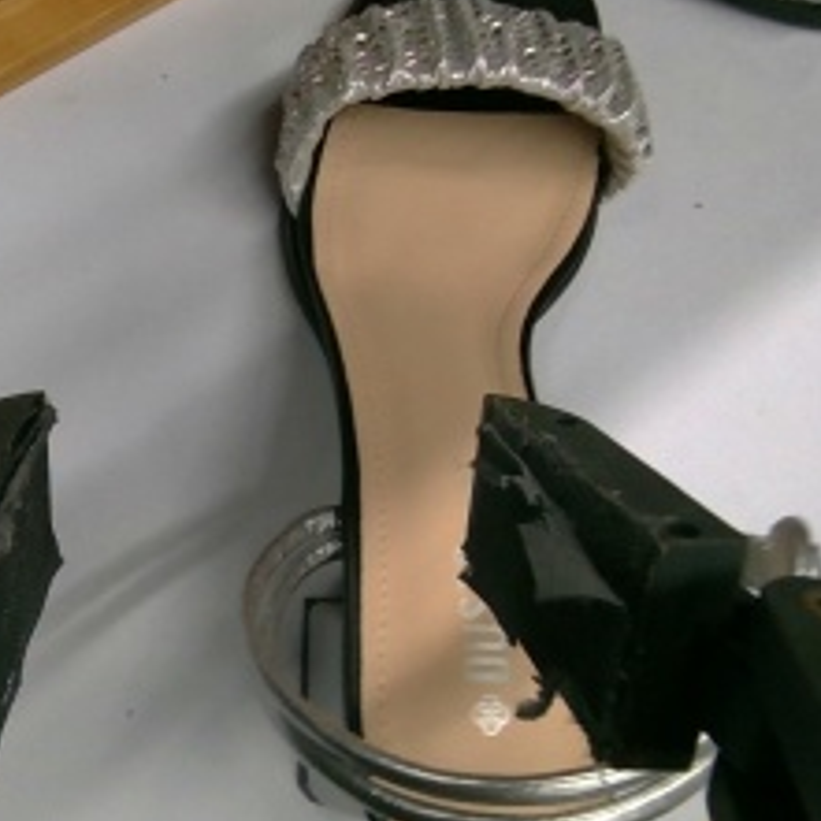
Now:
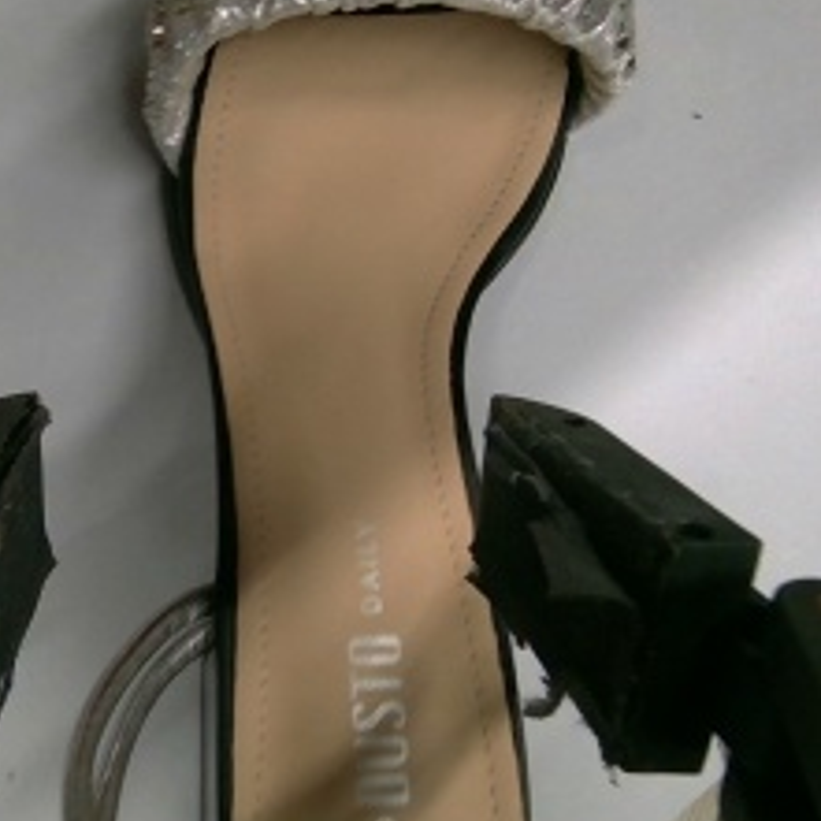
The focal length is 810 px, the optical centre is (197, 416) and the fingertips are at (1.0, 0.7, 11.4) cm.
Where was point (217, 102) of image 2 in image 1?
[331, 162]
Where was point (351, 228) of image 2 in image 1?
[435, 263]
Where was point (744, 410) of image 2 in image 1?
[756, 437]
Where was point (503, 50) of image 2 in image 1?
[550, 137]
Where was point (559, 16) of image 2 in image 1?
[595, 102]
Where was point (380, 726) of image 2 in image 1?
[484, 620]
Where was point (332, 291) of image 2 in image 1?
[423, 306]
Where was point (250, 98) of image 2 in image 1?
[357, 162]
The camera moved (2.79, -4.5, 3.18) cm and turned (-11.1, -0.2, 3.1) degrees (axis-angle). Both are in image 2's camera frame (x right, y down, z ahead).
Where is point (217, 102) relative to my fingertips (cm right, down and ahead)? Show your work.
Same point in image 1: (331, 162)
Lens distortion: small
Corrected for the turn = (331, 162) rotated by (11.1, 0.2, -3.1) degrees = (326, -32)
Disparity in y = -32 - 102 = -134 px
Pixels from centre = -32 - 416 = -448 px
Depth = (focal length × move down - pixels from centre × move ahead) / disparity = (810 × (-4.5) - (-448) × 3.18) / (-134) = (-3645 - (-1424.64)) / (-134) = -2220.36 / (-134) = 16.6 cm
Right of the camera = (x - centre x) × depth / focal length = (217 - 197) × 16.6 / 810 = 0.4 cm
Down from the camera = (y - centre y) × depth / focal length = (102 - 416) × 16.6 / 810 = -6.4 cm
Offset = (right, down, depth) - fingertips = (0.4, -6.4, 16.6) - (1.0, 0.7, 11.4) = (-0.6, -7.1, 5.2) cm
Is that point where the fingertips would close? no
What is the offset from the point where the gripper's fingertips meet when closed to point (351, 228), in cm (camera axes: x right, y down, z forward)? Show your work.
Same point in image 1: (435, 263)
Lens distortion: small
Corrected for the turn = (435, 263) rotated by (11.1, 0.2, -3.1) degrees = (439, 78)
Disparity in y = 78 - 228 = -150 px
Pixels from centre = 78 - 416 = -338 px
Depth = (focal length × move down - pixels from centre × move ahead) / disparity = (810 × (-4.5) - (-338) × 3.18) / (-150) = (-3645 - (-1074.84)) / (-150) = -2570.16 / (-150) = 17.1 cm
Right of the camera = (x - centre x) × depth / focal length = (351 - 197) × 17.1 / 810 = 3.3 cm
Down from the camera = (y - centre y) × depth / focal length = (228 - 416) × 17.1 / 810 = -4.0 cm
Offset = (right, down, depth) - fingertips = (3.3, -4.0, 17.1) - (1.0, 0.7, 11.4) = (2.3, -4.7, 5.7) cm
Is that point where the fingertips would close? no
